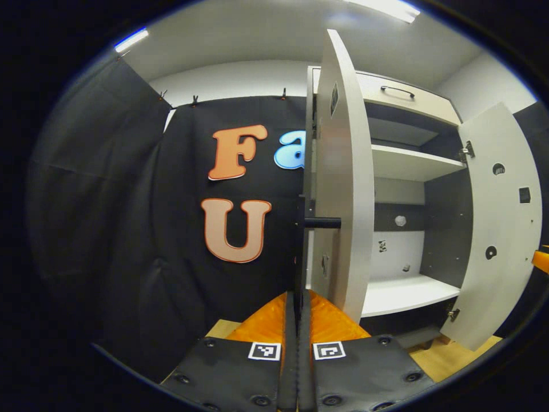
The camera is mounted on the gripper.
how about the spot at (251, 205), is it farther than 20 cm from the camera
yes
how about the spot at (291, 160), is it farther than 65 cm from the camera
no
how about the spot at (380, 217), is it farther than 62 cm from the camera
no
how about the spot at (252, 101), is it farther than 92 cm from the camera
no
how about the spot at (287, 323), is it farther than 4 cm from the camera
yes
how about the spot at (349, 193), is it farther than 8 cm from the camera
yes
